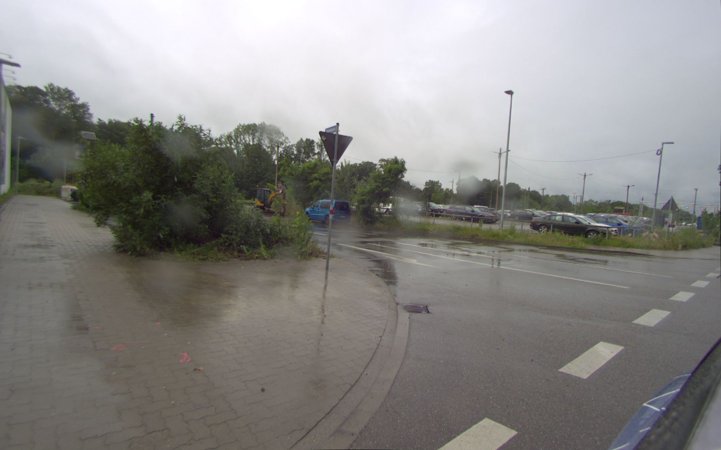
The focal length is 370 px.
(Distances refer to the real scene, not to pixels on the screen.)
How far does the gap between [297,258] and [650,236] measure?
24895 mm

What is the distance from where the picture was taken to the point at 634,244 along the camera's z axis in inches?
811

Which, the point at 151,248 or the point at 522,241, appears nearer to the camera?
the point at 151,248

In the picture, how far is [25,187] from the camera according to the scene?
36507 mm

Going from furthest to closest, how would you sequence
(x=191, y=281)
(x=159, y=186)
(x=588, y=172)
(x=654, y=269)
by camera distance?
1. (x=588, y=172)
2. (x=654, y=269)
3. (x=159, y=186)
4. (x=191, y=281)

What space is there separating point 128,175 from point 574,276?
10.7 m

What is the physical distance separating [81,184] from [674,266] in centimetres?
1860

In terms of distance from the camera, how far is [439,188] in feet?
239

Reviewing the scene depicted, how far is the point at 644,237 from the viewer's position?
2262 cm

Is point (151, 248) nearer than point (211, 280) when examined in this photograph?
No

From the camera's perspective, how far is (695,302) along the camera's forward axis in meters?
7.16

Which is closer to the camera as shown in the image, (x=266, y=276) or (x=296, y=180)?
(x=266, y=276)

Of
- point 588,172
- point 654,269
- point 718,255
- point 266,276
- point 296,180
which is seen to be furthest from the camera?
point 588,172

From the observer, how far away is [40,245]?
8034 millimetres

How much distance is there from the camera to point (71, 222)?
42.9 ft

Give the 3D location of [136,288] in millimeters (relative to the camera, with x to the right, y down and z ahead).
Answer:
(-3245, 962, 5517)

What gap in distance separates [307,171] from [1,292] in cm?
2963

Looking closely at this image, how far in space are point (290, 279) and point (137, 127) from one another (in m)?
4.84

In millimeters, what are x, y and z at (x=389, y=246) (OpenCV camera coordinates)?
(1296, 967, 14432)

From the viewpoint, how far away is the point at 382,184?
27.3 m

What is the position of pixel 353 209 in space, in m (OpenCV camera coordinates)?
(-0.19, -0.85, 30.70)

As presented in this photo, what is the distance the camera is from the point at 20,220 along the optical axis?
40.6 feet

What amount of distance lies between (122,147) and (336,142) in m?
5.10
